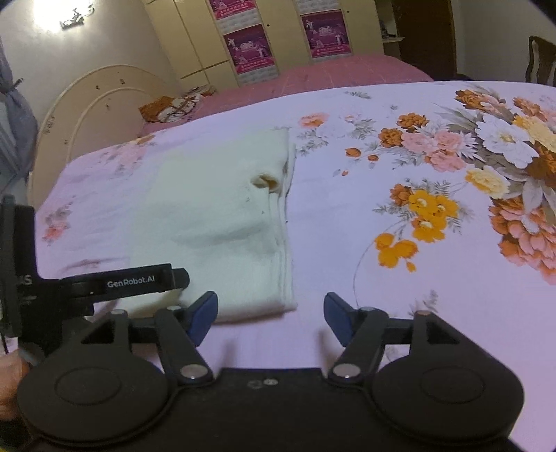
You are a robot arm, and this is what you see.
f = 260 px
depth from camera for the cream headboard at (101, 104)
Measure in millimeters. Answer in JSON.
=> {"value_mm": 1149}
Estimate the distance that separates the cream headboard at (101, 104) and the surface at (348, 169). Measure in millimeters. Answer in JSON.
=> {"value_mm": 1572}
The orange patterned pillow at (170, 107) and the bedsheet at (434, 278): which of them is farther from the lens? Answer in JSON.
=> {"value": "orange patterned pillow"}
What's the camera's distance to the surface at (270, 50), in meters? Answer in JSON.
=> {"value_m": 2.009}
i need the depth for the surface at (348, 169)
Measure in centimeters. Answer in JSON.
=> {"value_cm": 32.1}
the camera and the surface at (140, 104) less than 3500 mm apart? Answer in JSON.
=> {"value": true}
